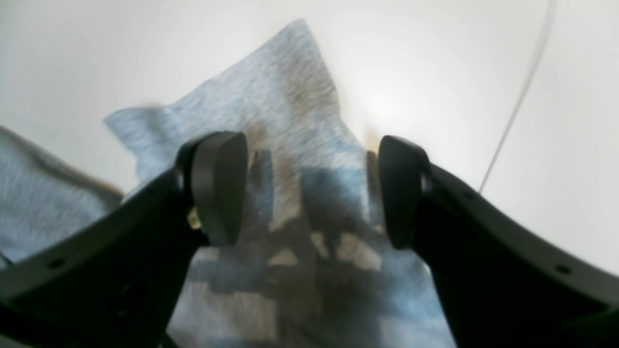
What's the camera depth reading for pixel (127, 33)? Answer: Approx. 19.1 cm.
Quick one: depth of pixel (287, 66)? Answer: Approx. 16.5 cm.
camera to pixel (371, 332) distance pls Answer: Approx. 16.0 cm.
what is distance of the sleeve at pixel (290, 110) to the camera Answer: Approx. 16.4 cm.
does pixel (459, 164) exceed 30 cm in distance from the camera
(yes/no) Answer: No.
Could you estimate how far pixel (340, 118) is from the camera? Answer: Approx. 16.5 cm.
Depth to pixel (413, 316), please. Answer: Approx. 15.8 cm.
camera to pixel (319, 95) distance pls Answer: Approx. 16.5 cm.
